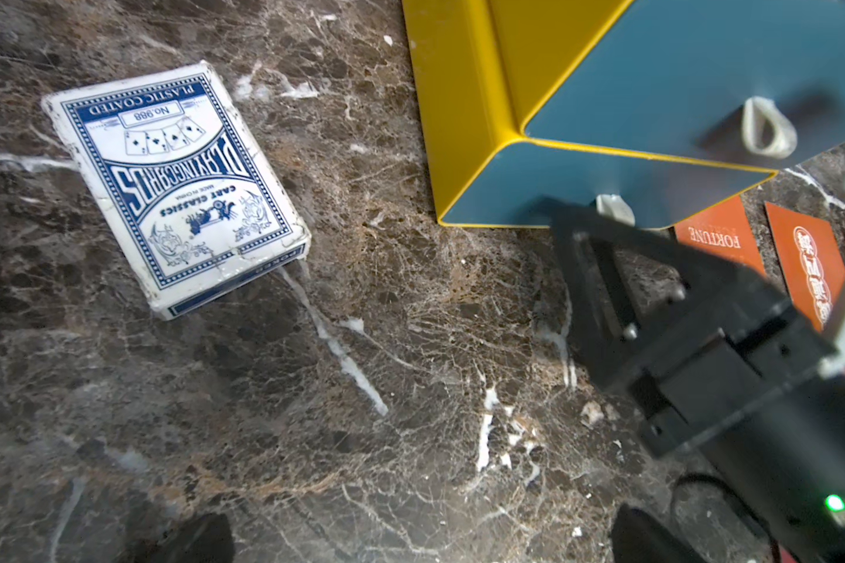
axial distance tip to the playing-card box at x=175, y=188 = 3.9 in
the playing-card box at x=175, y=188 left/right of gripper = left
